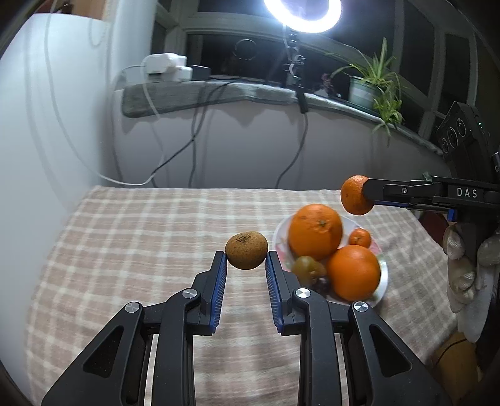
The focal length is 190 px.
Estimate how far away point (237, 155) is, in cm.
50.7
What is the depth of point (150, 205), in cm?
31.0
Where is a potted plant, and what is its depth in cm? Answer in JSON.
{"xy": [371, 84], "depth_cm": 42.3}
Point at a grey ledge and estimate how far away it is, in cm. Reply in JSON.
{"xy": [203, 93], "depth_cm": 38.0}
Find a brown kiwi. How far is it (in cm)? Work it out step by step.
Location: (246, 250)
Edge pixels: (241, 232), (252, 269)
Span in the image = sqrt((252 - 241)^2 + (269 - 232)^2) = 39 px
Physical span ≈ 2.5 cm
Depth = focal length * physical span / span in the image = 190 * 2.5 / 39 = 12.2 cm
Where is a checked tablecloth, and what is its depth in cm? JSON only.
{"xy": [140, 237], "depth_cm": 25.5}
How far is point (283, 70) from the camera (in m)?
0.430
